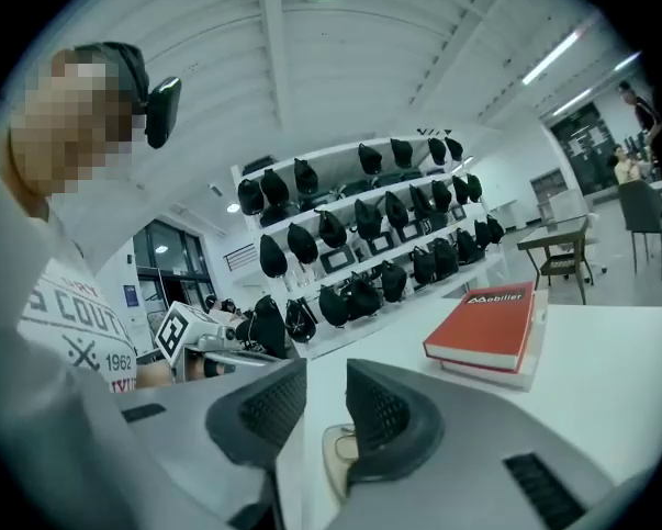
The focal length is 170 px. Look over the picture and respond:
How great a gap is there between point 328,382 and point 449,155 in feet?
6.492

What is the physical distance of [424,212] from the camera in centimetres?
103.1

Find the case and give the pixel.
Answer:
[335, 455]

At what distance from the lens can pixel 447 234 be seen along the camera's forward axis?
1077 mm

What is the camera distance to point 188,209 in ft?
13.089

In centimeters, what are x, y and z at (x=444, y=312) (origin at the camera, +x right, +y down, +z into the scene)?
(38.7, 15.7, 48.9)

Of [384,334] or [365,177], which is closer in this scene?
[384,334]

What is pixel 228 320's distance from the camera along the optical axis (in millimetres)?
1850

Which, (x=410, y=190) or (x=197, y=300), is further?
(x=197, y=300)

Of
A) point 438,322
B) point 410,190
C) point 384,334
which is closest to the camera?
point 438,322

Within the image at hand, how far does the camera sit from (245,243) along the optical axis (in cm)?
592.4

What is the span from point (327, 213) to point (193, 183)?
1.712 meters

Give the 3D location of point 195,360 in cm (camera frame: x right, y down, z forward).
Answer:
(-16.5, 11.4, 14.9)

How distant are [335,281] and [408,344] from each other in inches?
22.89

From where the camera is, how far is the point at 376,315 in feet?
3.477

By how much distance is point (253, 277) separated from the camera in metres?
5.861

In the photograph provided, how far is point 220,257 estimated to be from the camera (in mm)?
5656

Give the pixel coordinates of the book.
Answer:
(490,325)

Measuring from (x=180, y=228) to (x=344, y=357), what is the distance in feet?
20.912
